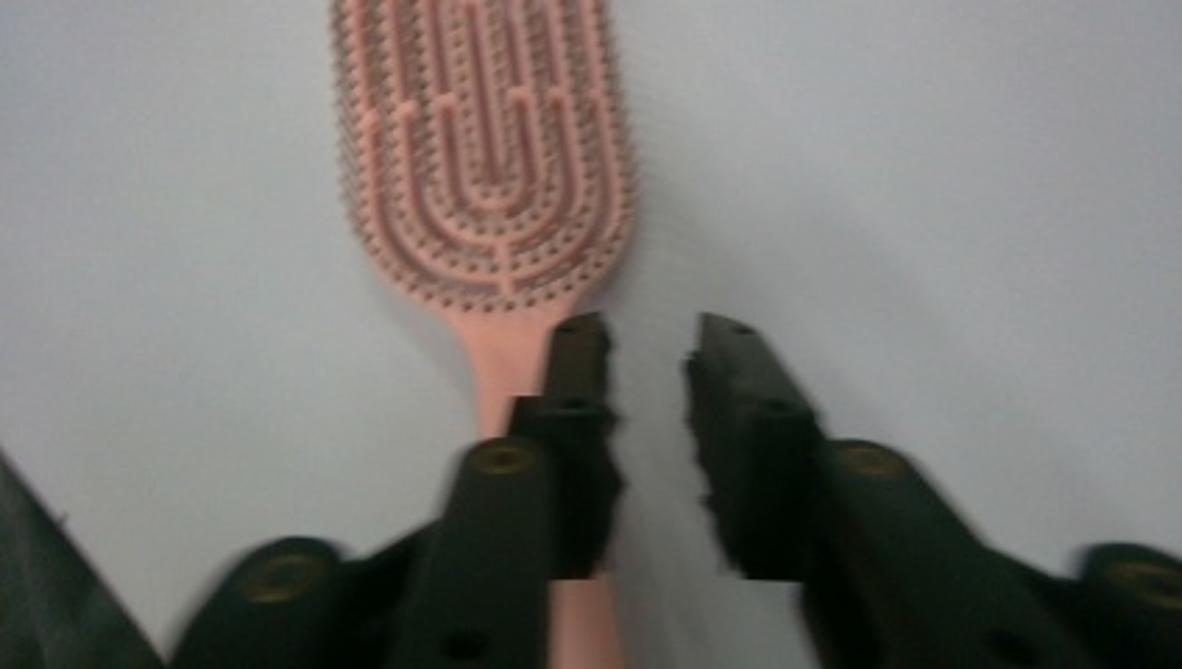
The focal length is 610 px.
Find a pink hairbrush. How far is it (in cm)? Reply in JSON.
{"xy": [486, 143], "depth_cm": 15.6}
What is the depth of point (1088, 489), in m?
0.165
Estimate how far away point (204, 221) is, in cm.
15.8
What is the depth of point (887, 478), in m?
0.067
